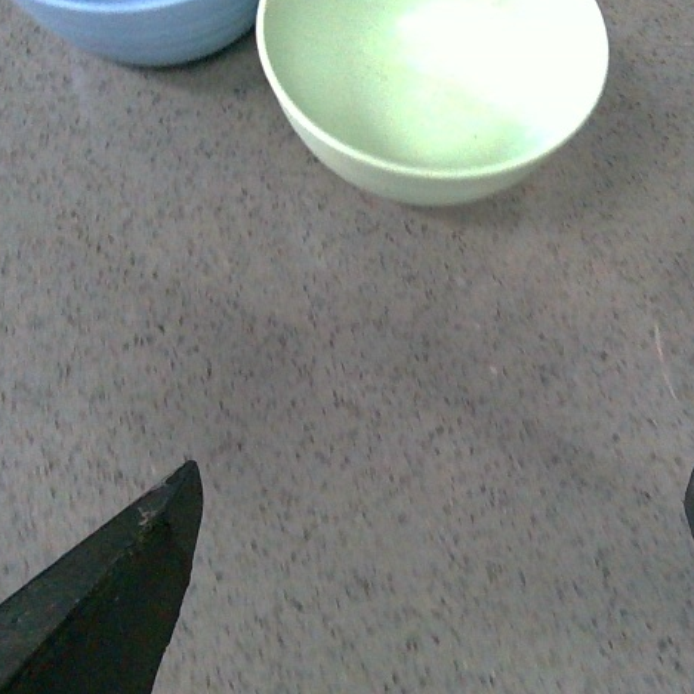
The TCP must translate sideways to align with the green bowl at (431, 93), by 1.4 centimetres right.
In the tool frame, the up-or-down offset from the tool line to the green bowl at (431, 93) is 3.4 centimetres up.
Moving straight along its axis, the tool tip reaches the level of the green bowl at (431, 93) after 22.6 centimetres.
